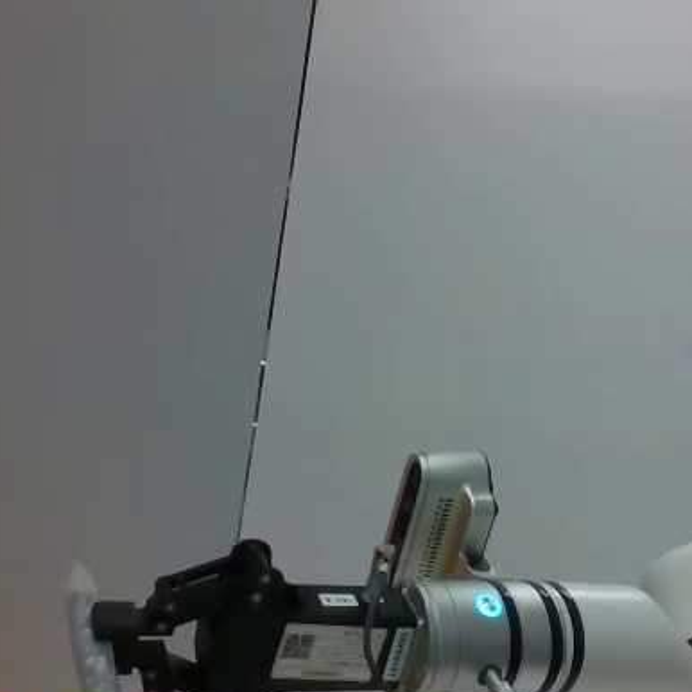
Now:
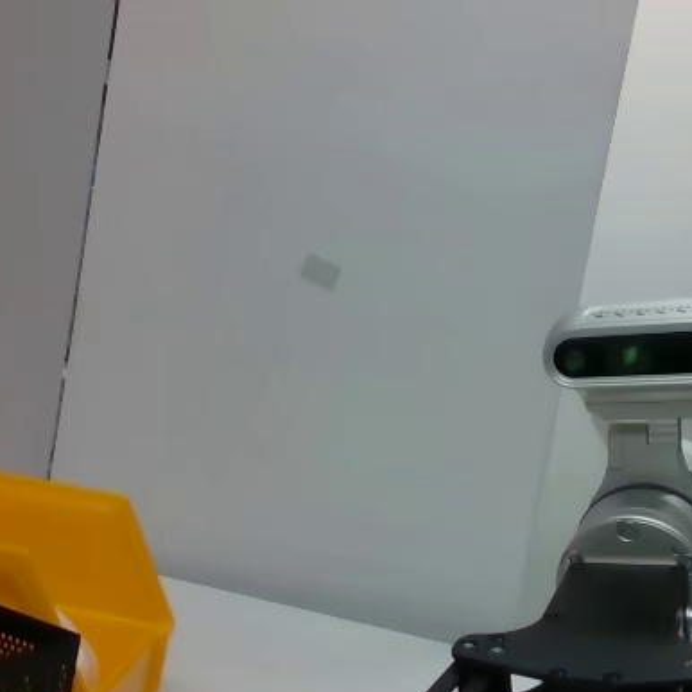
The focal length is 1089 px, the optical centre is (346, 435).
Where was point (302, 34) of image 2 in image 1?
[430, 326]
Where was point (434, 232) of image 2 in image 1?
[561, 491]
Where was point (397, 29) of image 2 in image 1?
[514, 315]
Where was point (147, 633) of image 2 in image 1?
out of view
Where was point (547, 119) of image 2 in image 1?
[660, 384]
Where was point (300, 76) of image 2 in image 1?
[429, 360]
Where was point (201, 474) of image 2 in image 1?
out of view
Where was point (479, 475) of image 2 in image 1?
out of view
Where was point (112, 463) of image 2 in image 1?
out of view
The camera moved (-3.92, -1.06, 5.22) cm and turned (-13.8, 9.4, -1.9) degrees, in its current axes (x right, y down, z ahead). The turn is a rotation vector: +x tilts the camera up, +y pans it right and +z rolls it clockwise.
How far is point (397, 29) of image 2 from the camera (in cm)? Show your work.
Match in image 1: (514, 315)
Lens distortion: small
Without the rotation = (514, 315) rotated by (13.8, -9.4, 1.9) degrees = (346, 43)
Shift in x = 346 - 397 = -51 px
Pixels from centre = 346 - 346 = 0 px
Depth = (focal length * move right - pixels from centre * move ahead) / shift = (1089 * (-3.92) - 0 * 5.22) / (-51) = (-4268.88 - 0) / (-51) = -4268.88 / (-51) = 83.7 cm
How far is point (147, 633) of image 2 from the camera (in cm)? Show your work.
Match in image 1: out of view, so can't triangulate
Depth by eye: about 54.1 cm
